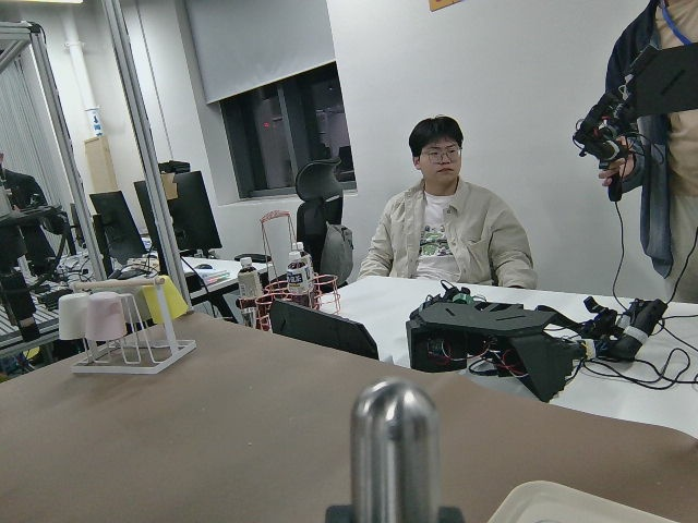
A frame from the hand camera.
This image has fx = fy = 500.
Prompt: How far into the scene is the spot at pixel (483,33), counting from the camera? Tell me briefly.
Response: 8.1 feet.

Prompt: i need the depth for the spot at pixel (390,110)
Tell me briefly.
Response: About 9.7 feet from the camera.

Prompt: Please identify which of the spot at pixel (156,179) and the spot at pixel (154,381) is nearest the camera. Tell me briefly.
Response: the spot at pixel (154,381)

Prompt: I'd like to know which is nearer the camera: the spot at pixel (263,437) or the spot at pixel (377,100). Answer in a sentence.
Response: It's the spot at pixel (263,437).

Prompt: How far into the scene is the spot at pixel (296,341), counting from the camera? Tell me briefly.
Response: Maybe 3.3 feet.

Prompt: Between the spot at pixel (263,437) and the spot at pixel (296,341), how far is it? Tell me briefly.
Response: About 1.1 feet, straight-line.

